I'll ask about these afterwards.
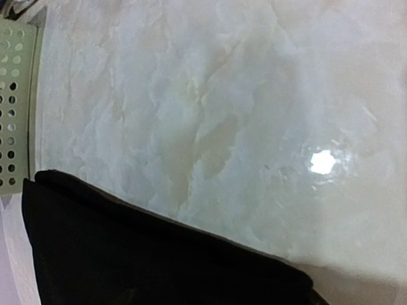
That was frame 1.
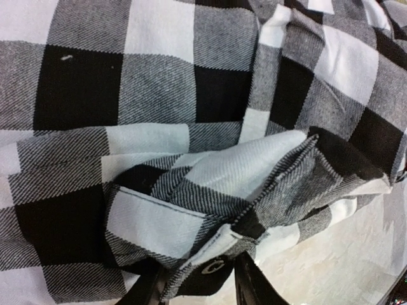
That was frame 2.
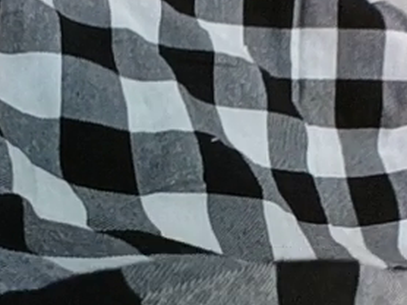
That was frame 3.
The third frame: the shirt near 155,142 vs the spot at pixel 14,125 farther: shirt near 155,142
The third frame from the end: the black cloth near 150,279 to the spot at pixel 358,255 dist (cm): 9.5
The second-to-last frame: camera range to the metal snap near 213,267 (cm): 8.3
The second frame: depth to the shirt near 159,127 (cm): 9.3
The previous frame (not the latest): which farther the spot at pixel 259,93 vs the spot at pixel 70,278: spot at pixel 259,93
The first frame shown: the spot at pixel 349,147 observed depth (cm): 8.0
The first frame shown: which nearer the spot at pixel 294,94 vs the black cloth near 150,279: spot at pixel 294,94
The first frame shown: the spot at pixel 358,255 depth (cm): 7.8
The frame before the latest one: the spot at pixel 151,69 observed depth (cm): 9.6
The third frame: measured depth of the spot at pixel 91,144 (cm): 26.5
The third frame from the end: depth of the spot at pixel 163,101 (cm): 13.0
